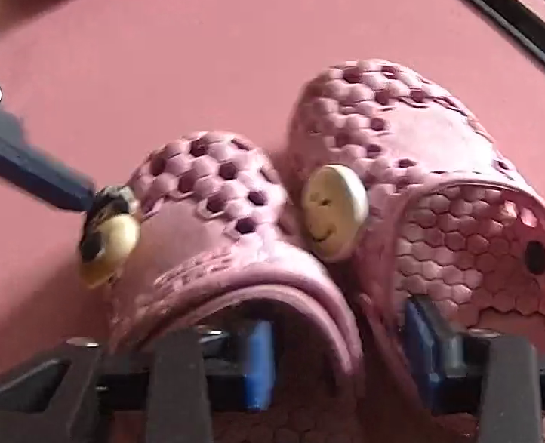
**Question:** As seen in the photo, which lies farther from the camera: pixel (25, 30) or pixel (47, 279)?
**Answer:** Pixel (25, 30)

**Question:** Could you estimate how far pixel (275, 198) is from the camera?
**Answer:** 15.5 centimeters

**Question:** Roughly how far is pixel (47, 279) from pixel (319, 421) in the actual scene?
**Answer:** 11.5 centimeters

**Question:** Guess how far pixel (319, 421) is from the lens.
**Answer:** 14.3 centimeters

